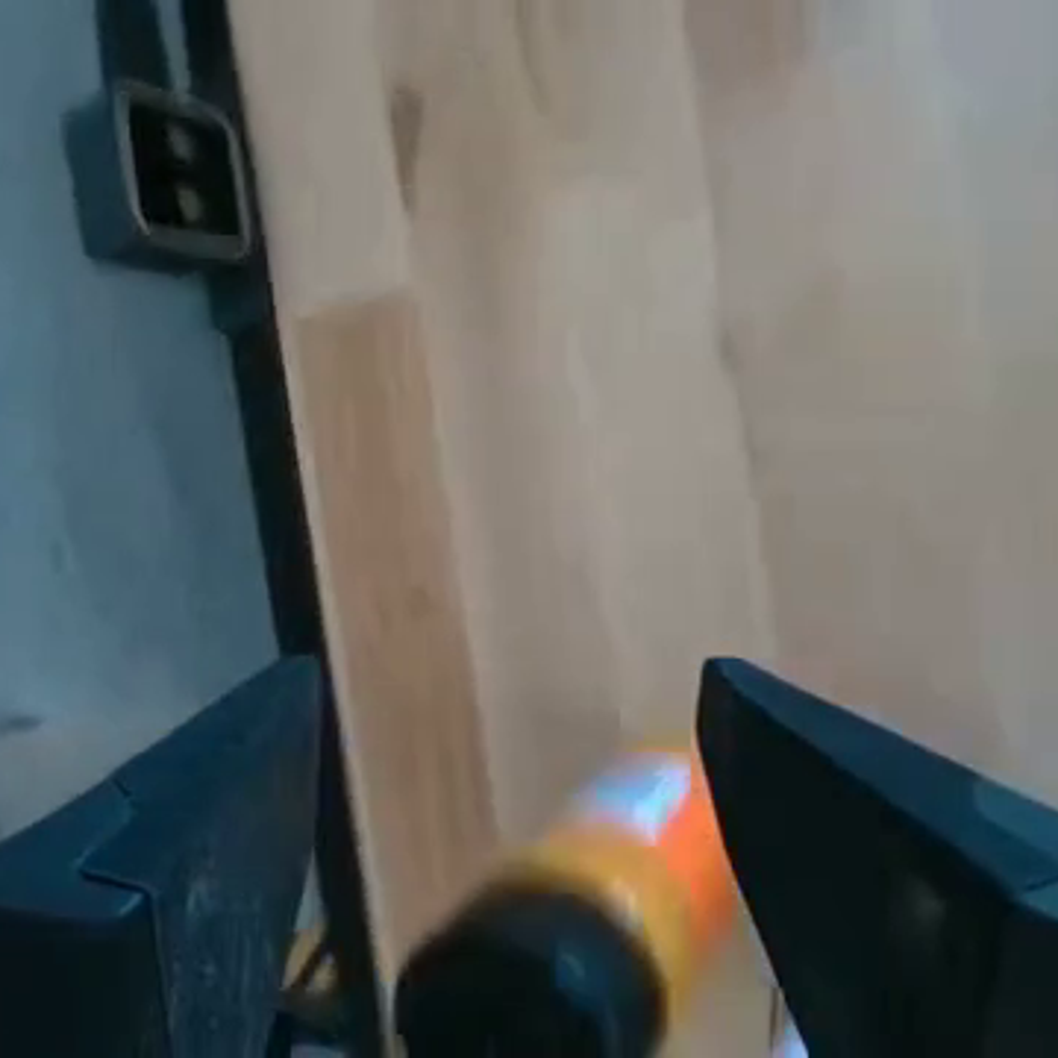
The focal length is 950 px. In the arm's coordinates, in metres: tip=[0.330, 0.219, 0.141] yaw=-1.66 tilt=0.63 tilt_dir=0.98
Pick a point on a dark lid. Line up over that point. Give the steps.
Dark lid: at (533, 983)
Spot straight below the gripper: (791, 573)
Error right in the picture: about -0.019 m
Error up in the picture: about -0.061 m
Picture right, in the arm's axes = (cos(yaw), sin(yaw)) = (cos(-1.66), sin(-1.66)) = (-0.089, -0.996)
Picture up, in the arm's axes = (-sin(yaw), cos(yaw)) = (0.996, -0.089)
Move = error right * picture right + error up * picture up = -0.019 * (-0.089, -0.996) + (-0.061) * (0.996, -0.089) = (-0.059, 0.024) m
Target = tip + move = (0.330, 0.219) + (-0.059, 0.024) = (0.271, 0.243) m
Length of the move = sqrt((-0.059)^2 + 0.024^2) = 0.064 m
Lined up already (within 0.02 m)? 0.064 >= 0.02, so no
